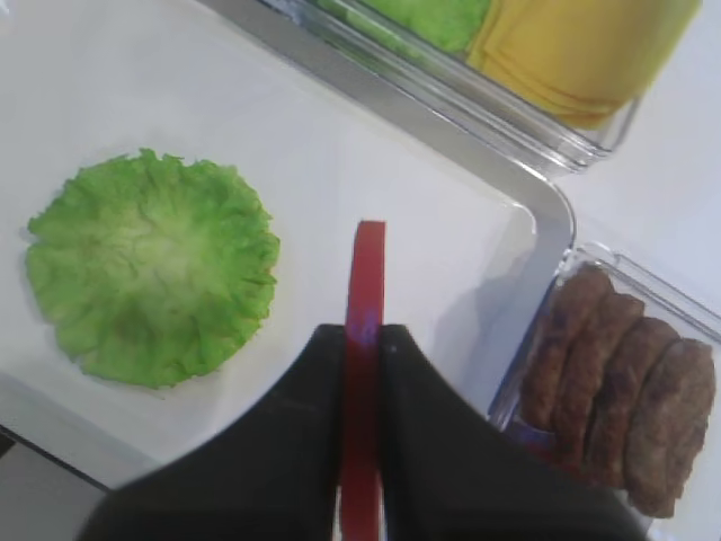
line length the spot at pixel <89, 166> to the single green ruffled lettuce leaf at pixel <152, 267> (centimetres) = 7.2
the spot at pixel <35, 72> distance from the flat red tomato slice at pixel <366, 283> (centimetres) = 28.0
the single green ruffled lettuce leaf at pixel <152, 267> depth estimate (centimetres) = 27.8
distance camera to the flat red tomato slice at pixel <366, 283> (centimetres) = 11.7
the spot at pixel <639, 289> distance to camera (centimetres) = 29.3
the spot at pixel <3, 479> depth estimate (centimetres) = 26.6
